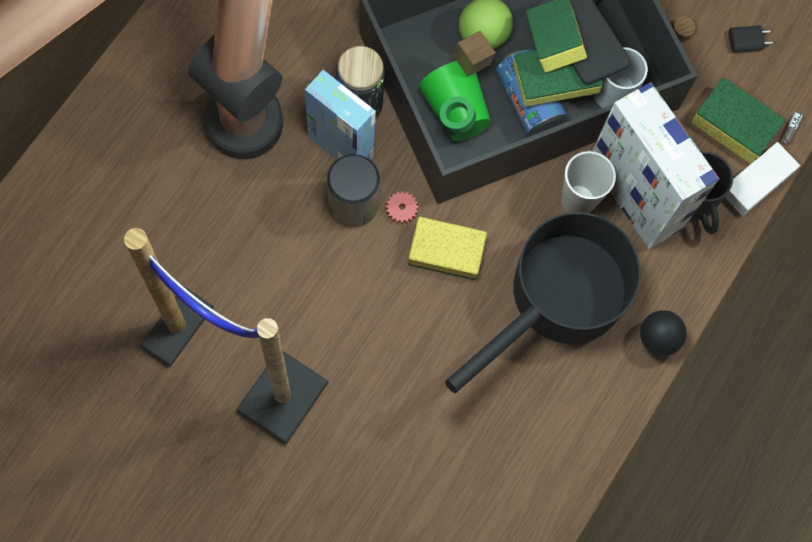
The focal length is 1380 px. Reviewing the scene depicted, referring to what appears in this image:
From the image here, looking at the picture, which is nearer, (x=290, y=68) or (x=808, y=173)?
(x=290, y=68)

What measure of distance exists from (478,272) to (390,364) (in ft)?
0.60

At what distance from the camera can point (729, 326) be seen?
2.89 metres

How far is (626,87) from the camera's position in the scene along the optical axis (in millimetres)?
2011

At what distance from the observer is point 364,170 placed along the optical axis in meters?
1.93

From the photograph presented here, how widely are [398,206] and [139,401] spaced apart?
46.5cm

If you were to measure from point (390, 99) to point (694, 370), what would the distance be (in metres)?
1.10

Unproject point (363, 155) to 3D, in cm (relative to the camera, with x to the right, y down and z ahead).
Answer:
(-6.2, -16.7, 200.1)

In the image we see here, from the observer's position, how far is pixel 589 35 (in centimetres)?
200.8

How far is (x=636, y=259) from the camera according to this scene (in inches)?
75.98

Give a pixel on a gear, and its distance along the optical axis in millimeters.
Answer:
(397, 212), 2022 millimeters

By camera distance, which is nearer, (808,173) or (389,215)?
(389,215)

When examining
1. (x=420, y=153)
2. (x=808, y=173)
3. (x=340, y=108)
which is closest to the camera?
(x=340, y=108)

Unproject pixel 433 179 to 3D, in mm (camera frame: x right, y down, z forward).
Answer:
(40, -132, 1997)

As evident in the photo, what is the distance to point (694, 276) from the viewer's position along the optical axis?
2.02m

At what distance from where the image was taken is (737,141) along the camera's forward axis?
2047 millimetres

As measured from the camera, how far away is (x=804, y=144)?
6.860ft

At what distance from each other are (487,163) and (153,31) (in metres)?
0.56
